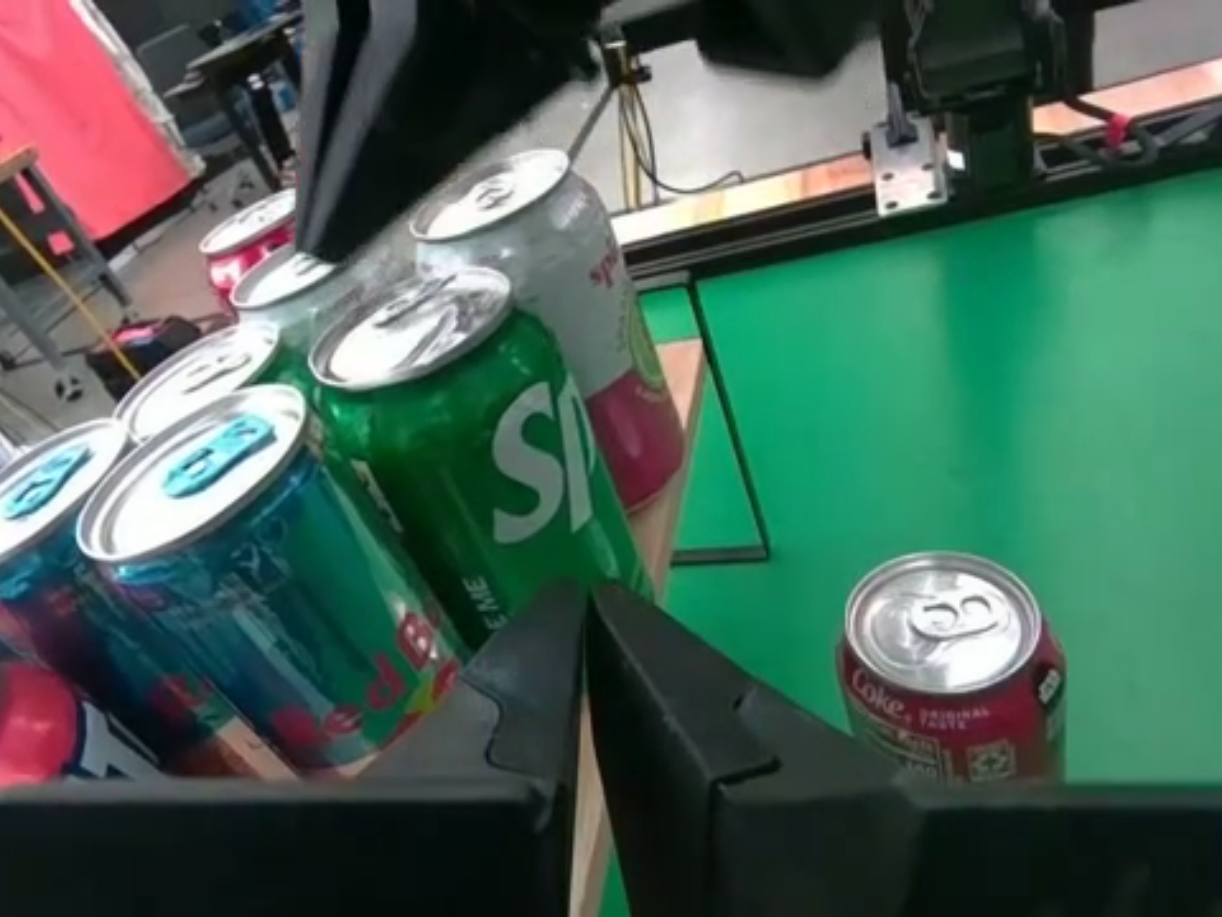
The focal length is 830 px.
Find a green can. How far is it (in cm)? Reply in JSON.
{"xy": [451, 406], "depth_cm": 19.0}
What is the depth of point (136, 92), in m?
4.876
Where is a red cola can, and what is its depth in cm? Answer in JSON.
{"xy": [948, 648], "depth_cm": 24.2}
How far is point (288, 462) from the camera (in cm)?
15.5
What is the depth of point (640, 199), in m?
1.382
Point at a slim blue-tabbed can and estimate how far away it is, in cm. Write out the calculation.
Position in the image: (235, 543)
Opposite edges: (195, 656), (369, 503)
Apparent size = sqrt((369 - 195)**2 + (656 - 503)**2) = 232 px
Physical size ~ 4.5 cm
Distance = focal length * physical size / apparent size = 830 * 4.5 / 232 = 16.1 cm
